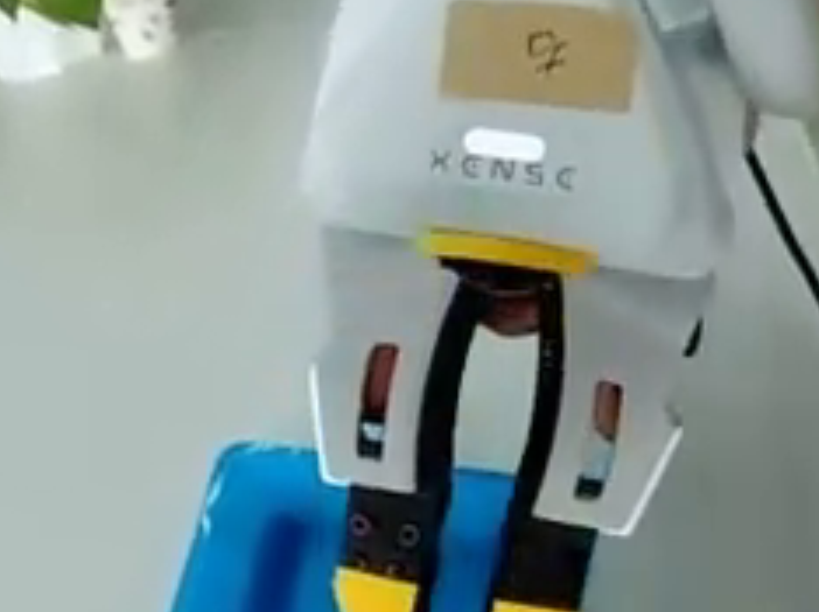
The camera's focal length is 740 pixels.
<question>Can you estimate how long the tan sticker near (512, 50) is? I need it in millimetres.</question>
<answer>25 mm</answer>
<question>Which is nearer to us in this shot, the tan sticker near (512, 50) or the blue container near (257, 610)?
[A] the blue container
[B] the tan sticker</question>
<answer>B</answer>
